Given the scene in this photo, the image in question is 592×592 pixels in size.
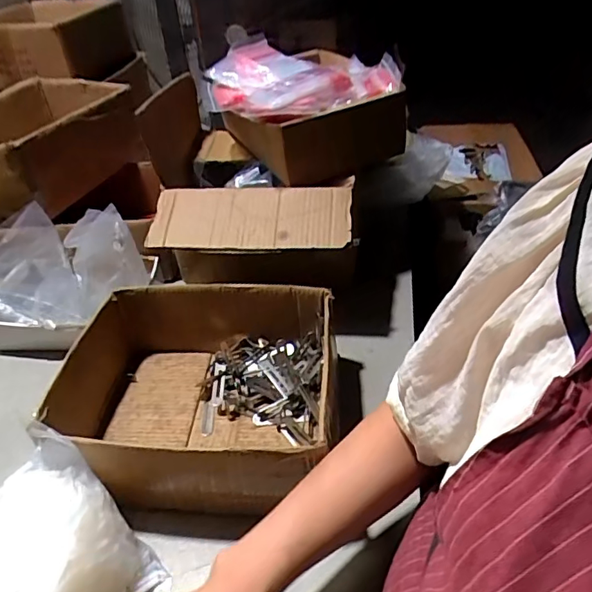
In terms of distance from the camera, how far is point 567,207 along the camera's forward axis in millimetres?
258

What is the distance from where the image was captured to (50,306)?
799mm

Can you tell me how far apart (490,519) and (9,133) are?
3.232 feet

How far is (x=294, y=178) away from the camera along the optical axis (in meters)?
0.773

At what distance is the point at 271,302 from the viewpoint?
28.10 inches

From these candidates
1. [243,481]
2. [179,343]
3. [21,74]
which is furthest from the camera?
[21,74]

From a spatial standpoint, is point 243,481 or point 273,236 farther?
point 273,236

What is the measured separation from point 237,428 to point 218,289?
0.619 feet

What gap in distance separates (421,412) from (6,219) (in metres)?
0.790

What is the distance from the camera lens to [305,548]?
0.414m

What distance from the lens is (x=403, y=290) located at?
2.865 feet

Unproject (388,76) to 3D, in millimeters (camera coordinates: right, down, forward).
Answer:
(149, -350, 819)

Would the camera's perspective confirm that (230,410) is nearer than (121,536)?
No

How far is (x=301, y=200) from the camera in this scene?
0.763m

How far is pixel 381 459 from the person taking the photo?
44.6cm

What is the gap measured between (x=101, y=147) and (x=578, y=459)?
96.7cm

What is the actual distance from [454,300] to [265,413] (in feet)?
1.301

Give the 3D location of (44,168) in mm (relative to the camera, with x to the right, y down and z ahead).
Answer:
(-484, -246, 985)

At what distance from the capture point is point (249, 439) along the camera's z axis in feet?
2.096

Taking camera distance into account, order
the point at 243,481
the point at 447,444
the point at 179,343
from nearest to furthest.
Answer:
the point at 447,444 → the point at 243,481 → the point at 179,343

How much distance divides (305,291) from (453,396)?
0.366 metres

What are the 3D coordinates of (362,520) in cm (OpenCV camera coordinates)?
(5.7, 19.3, 43.9)

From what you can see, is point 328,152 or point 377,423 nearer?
point 377,423
